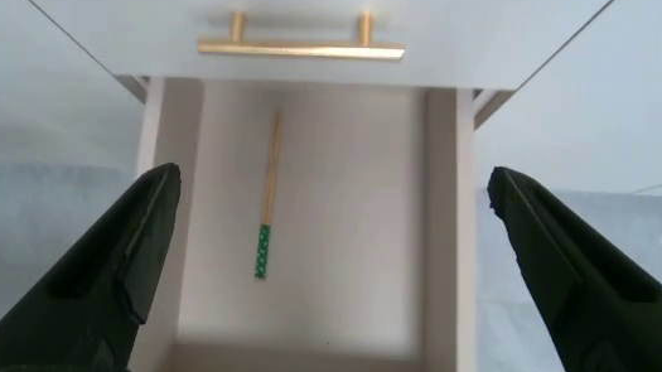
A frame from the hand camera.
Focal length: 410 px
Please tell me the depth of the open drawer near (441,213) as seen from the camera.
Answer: 51.3 cm.
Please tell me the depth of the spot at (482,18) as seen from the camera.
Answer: 28.9 cm.
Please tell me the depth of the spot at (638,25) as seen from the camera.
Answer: 29.5 cm.
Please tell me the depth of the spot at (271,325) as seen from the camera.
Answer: 56.5 cm.
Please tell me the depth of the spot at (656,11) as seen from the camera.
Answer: 27.9 cm.
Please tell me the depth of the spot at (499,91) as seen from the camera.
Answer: 43.6 cm.
